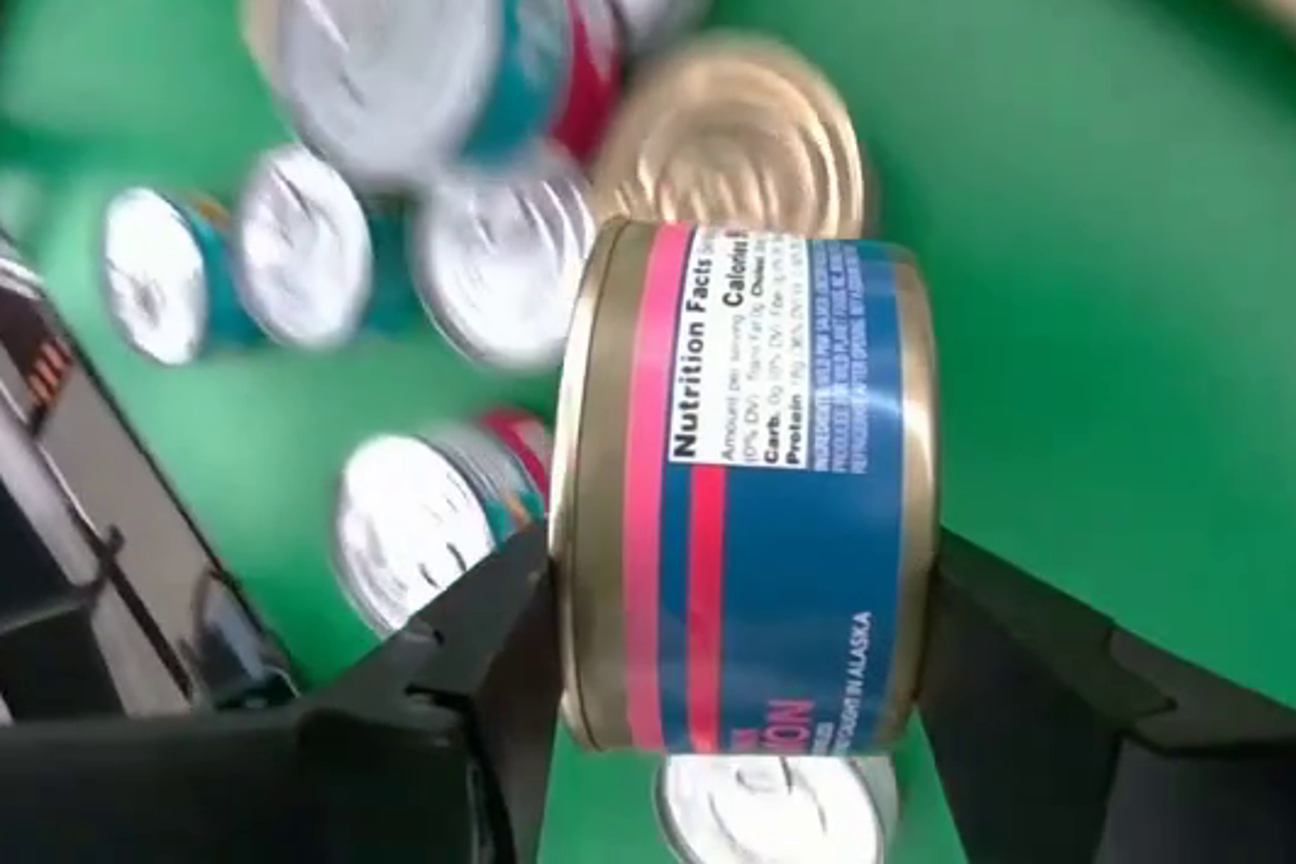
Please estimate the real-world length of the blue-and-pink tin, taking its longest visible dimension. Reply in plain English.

At its longest, the blue-and-pink tin measures roughly 6.9 cm.

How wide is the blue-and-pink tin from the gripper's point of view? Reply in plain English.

The blue-and-pink tin is roughly 4.5 cm across.

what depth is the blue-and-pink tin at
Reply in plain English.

The range from the camera to the blue-and-pink tin is 8.9 cm.

